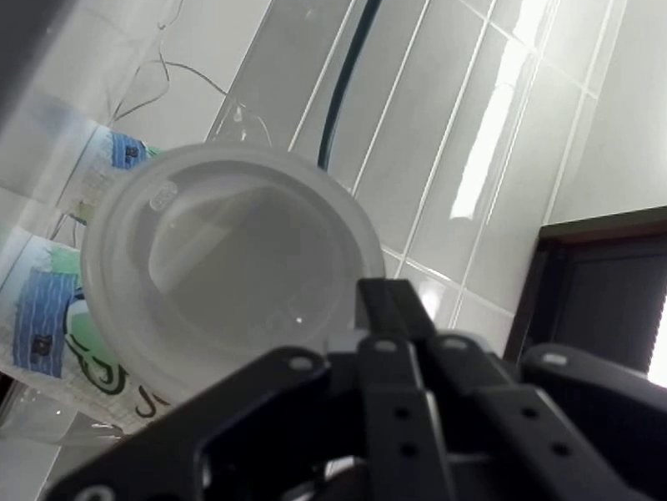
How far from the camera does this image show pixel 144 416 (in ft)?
0.870

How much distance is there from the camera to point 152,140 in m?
0.655

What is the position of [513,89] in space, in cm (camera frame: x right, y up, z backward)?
(26.4, 23.8, -93.0)

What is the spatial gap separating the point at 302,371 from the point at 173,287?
0.086 metres

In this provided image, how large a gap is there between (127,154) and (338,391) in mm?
288

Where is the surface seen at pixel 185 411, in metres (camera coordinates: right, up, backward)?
(-0.025, -0.027, -0.103)

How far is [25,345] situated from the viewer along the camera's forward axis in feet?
0.815

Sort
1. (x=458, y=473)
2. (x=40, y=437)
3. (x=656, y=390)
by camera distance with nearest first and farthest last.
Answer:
(x=458, y=473) < (x=656, y=390) < (x=40, y=437)

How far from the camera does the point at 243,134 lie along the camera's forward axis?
72.8 centimetres

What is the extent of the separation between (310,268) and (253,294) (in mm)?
20

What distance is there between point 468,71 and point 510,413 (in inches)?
33.78

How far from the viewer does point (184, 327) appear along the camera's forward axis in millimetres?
186

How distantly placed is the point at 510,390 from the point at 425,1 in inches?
33.47

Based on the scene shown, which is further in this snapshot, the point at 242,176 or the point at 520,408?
the point at 242,176

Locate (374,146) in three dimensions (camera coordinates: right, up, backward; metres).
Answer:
(0.053, 0.138, -0.815)

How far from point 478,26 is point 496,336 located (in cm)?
44.7

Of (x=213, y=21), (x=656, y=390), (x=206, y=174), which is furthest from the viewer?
(x=213, y=21)

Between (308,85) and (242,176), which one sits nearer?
(242,176)

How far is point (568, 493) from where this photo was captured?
0.266ft

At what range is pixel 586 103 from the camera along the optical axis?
999 millimetres

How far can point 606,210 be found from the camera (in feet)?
2.887

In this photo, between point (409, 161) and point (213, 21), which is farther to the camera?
point (409, 161)

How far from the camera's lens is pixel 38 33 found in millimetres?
86
